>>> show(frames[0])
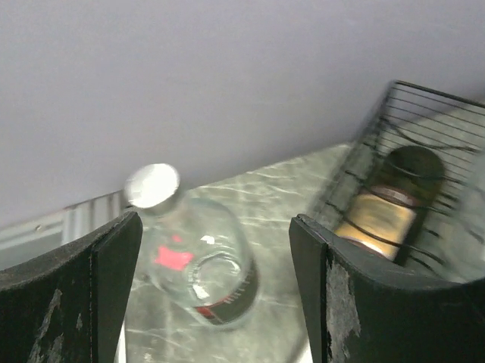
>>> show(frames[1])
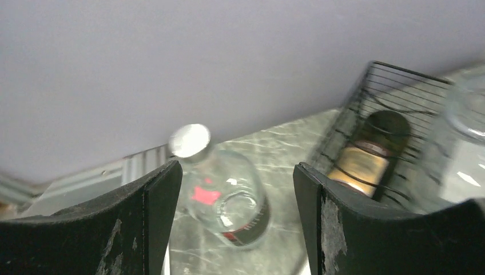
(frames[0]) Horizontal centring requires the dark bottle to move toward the left.
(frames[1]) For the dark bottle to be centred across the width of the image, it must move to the left.
